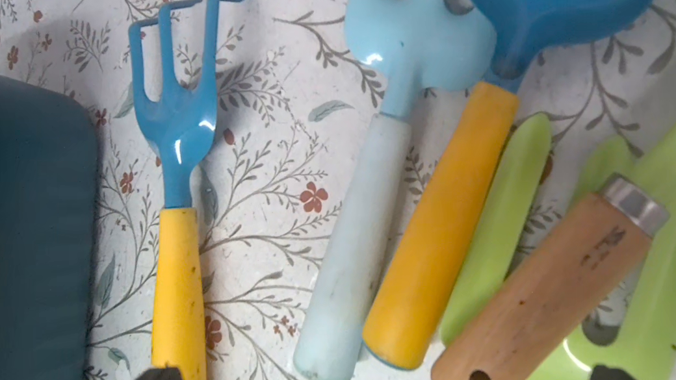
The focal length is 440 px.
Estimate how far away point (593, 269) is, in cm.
12.8
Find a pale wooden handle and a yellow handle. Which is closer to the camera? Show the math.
Pale wooden handle: at (595, 246), depth ≈ 12.7 cm
Yellow handle: at (179, 336), depth ≈ 20.7 cm
Comparison: 12.7 < 20.7
Answer: pale wooden handle
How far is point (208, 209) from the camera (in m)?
0.235
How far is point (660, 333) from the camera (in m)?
0.136
